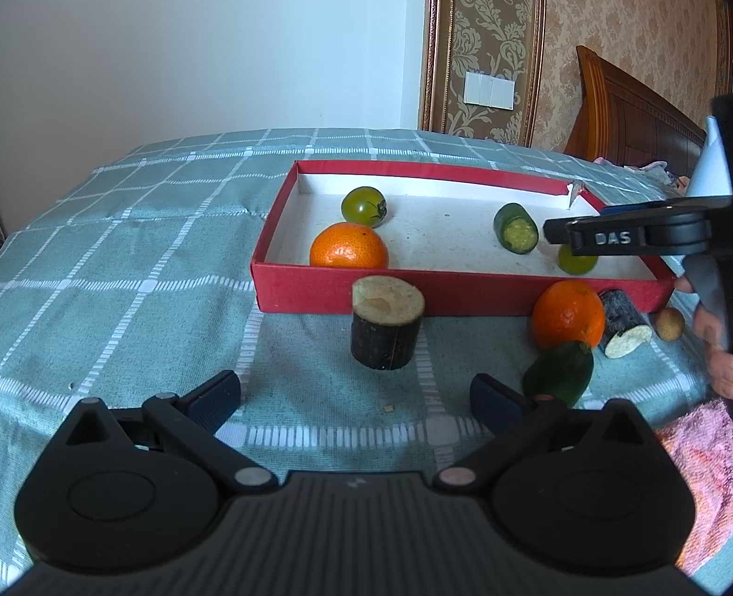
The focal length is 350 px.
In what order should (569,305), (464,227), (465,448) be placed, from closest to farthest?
(465,448) < (569,305) < (464,227)

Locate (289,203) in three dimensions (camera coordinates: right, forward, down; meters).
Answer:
(-0.062, 0.271, -0.077)

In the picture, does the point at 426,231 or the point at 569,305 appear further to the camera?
the point at 426,231

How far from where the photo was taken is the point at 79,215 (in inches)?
11.40

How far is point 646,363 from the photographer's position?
16.8 centimetres

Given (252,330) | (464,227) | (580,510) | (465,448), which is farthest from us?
(464,227)

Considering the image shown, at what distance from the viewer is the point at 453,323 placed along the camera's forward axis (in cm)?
19.2

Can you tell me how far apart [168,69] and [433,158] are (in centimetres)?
65.1

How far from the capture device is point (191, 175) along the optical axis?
0.377 meters

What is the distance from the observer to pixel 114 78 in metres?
0.530

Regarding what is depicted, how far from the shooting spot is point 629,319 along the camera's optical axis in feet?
0.514

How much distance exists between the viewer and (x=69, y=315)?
0.171m

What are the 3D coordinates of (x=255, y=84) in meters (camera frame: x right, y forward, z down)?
(-0.257, 0.673, -0.499)

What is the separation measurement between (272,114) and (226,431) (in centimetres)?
80.1

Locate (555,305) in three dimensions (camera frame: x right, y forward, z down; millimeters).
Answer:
(96, 159, 4)

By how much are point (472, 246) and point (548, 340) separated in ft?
0.380

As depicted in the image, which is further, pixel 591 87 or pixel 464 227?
pixel 591 87

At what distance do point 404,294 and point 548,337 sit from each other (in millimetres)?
80

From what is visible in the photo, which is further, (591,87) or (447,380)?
(591,87)

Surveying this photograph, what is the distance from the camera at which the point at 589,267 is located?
0.735 feet

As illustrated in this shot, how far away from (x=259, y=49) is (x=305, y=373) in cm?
79.3

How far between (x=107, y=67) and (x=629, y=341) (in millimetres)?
1004

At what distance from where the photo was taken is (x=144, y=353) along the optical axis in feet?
0.517
